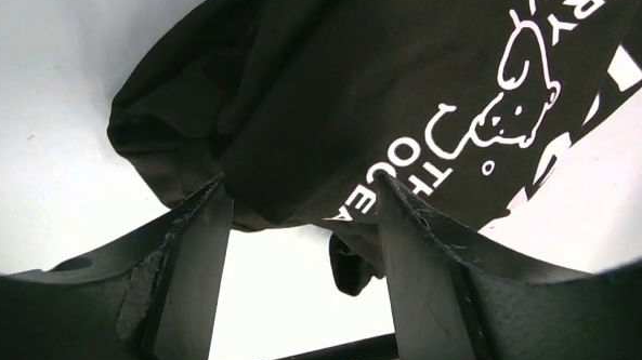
Input: Would the gripper still be short of the white lettering located at column 587, row 5 after advancing 30mm in the direction it points? (yes/no)
Output: Yes.
Input: Quick check: fingertips to the black fabric located at column 410, row 43, along the approach axis, how far? Use mm.
Output: About 27mm.
Input: Side of the black fabric located at column 410, row 43 with respect to the end effector: left or right?
Output: Right.
Input: Where does the white lettering located at column 587, row 5 sit laterally compared with the fingertips? Use mm.
Output: 101mm right.
